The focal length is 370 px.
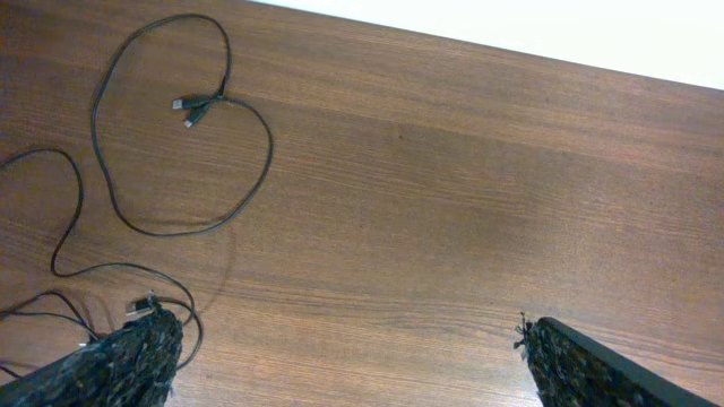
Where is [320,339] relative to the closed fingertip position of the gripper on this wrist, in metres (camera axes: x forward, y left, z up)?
(0.358, 0.052, -0.134)

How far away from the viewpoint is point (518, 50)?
55.7cm

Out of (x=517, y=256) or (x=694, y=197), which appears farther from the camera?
(x=694, y=197)

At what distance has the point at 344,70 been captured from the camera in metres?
0.526

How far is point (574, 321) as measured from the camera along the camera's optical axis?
0.484 meters

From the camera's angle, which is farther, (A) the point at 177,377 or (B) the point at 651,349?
(B) the point at 651,349

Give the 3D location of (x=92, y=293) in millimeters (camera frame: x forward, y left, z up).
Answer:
(439, 328, -108)

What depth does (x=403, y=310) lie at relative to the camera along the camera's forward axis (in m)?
0.468

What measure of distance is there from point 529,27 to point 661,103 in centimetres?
25.0

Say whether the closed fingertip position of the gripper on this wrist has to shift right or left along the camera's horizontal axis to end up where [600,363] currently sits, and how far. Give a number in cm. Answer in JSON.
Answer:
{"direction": "right", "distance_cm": 4.7}

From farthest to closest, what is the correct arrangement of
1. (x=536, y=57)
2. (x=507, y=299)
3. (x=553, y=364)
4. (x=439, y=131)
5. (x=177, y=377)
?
(x=536, y=57)
(x=439, y=131)
(x=507, y=299)
(x=177, y=377)
(x=553, y=364)

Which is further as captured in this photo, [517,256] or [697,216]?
[697,216]

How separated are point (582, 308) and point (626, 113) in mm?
304

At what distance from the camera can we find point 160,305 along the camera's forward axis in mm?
442

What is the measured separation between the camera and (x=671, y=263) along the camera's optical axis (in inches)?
20.15

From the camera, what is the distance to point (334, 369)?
1.468ft

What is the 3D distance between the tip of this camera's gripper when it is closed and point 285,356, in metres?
0.393

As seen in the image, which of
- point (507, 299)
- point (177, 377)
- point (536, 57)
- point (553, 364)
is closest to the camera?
point (553, 364)

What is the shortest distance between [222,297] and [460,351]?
12.07 inches

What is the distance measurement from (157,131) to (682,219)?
2.452ft

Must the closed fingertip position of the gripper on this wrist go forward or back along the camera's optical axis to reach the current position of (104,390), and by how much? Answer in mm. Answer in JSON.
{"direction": "back", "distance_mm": 28}

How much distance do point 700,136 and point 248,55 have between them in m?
0.689

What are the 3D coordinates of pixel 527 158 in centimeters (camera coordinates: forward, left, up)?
(52.4, -23.5, 6.5)

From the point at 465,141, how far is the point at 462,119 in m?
0.034

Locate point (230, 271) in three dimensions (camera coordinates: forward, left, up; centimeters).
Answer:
(45.9, 16.6, -8.5)

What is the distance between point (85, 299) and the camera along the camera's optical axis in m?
0.437

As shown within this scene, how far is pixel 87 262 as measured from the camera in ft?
1.461
